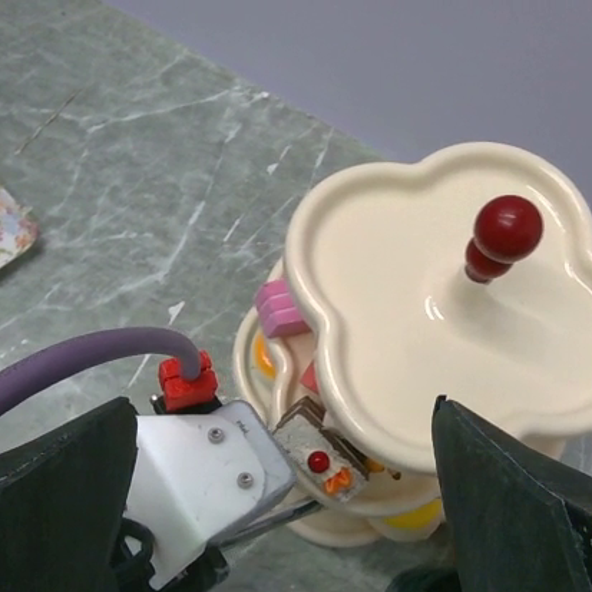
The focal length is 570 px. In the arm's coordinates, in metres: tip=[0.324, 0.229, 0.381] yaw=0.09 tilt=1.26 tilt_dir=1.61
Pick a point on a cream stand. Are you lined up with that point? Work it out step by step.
Cream stand: pixel (379, 244)
Spot straight below the gripper: (260, 456)
Error right in the picture ≈ 0.068 m
Error up in the picture ≈ 0.131 m
Picture right, in the arm's axes = (cos(yaw), sin(yaw)) = (cos(0.09), sin(0.09)) = (0.996, 0.090)
Picture up, in the arm's axes = (-sin(yaw), cos(yaw)) = (-0.090, 0.996)
Move = error right × picture right + error up × picture up = 0.068 × (0.996, 0.090) + 0.131 × (-0.090, 0.996) = (0.056, 0.137) m
Goal = tip + move = (0.324, 0.229) + (0.056, 0.137) = (0.380, 0.366) m
Distance to move = √(0.056² + 0.137²) = 0.148 m
Lined up (within 0.02 m)? 0.148 ≥ 0.02, so no
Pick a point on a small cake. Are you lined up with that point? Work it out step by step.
Small cake: pixel (320, 437)
Spot straight below the gripper: (260, 456)
Error right in the picture ≈ 0.046 m
Error up in the picture ≈ 0.035 m
Picture right, in the arm's axes = (cos(yaw), sin(yaw)) = (cos(0.09), sin(0.09)) = (0.996, 0.090)
Picture up, in the arm's axes = (-sin(yaw), cos(yaw)) = (-0.090, 0.996)
Move = error right × picture right + error up × picture up = 0.046 × (0.996, 0.090) + 0.035 × (-0.090, 0.996) = (0.043, 0.039) m
Goal = tip + move = (0.324, 0.229) + (0.043, 0.039) = (0.367, 0.268) m
Distance to move = √(0.043² + 0.039²) = 0.058 m
Lined up (within 0.02 m)? 0.058 ≥ 0.02, so no
